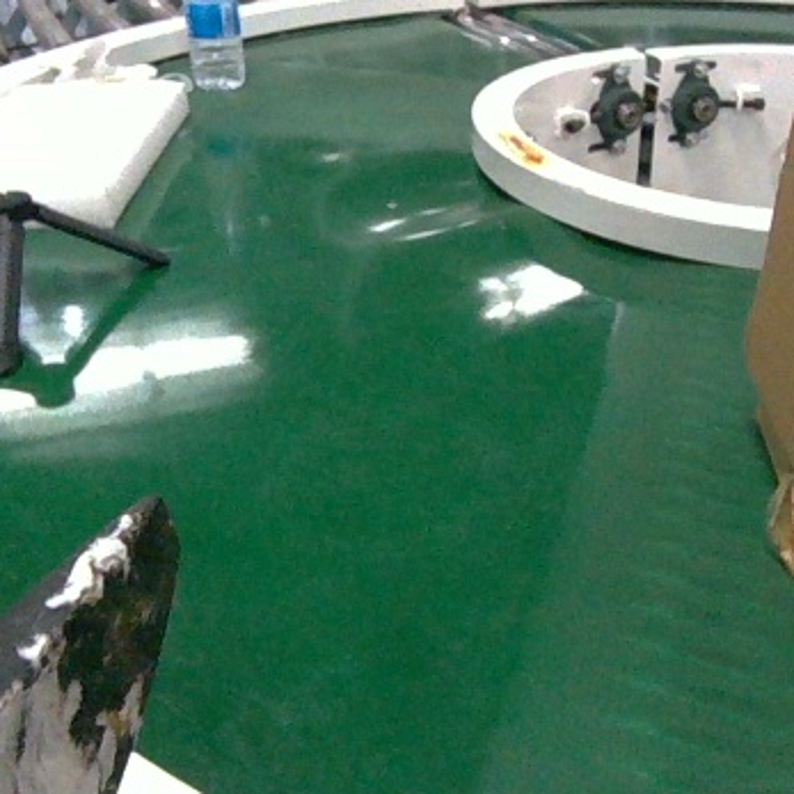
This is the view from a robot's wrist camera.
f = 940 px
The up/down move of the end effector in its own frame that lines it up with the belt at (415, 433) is 9.6 in down.
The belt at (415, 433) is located 16.4 in from the end effector's fingertips.
